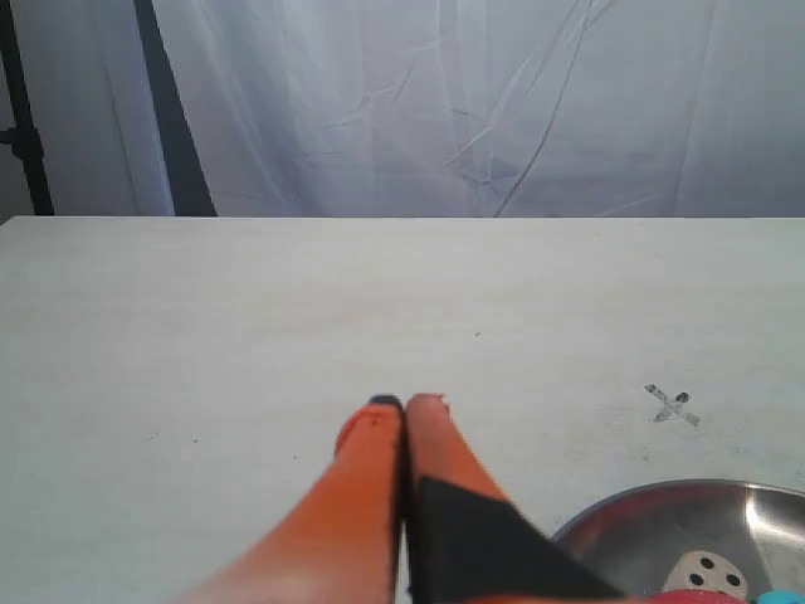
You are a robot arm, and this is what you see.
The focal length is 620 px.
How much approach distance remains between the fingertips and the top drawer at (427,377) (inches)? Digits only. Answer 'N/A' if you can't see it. N/A
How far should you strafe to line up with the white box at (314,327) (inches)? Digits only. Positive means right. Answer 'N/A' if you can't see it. N/A
